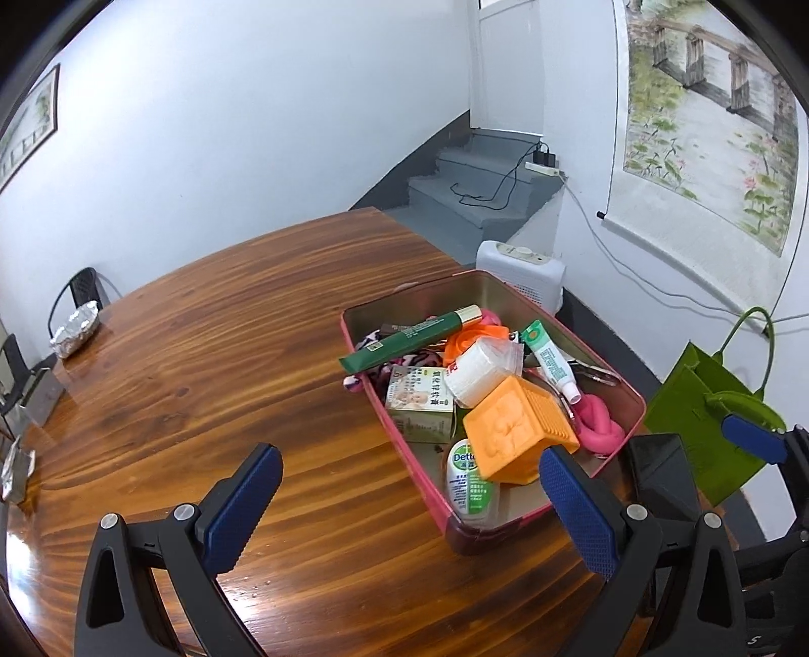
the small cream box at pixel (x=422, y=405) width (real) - 5 cm
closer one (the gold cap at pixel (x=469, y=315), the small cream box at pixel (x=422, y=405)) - the small cream box
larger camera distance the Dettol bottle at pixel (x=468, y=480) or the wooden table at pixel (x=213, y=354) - the wooden table
